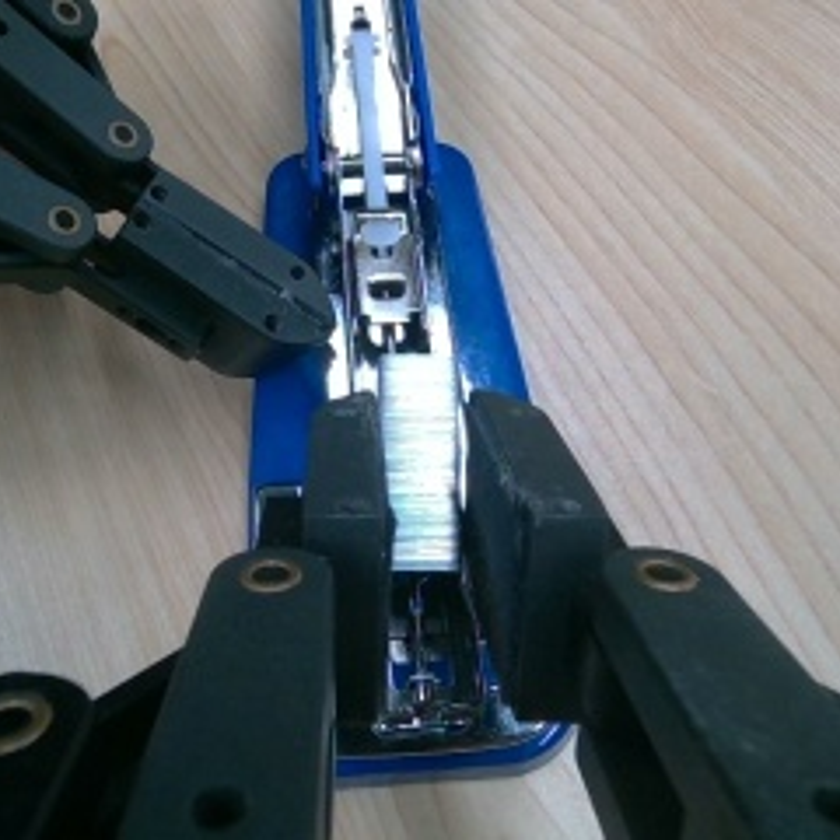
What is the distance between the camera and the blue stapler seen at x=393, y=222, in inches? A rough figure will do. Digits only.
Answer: 6
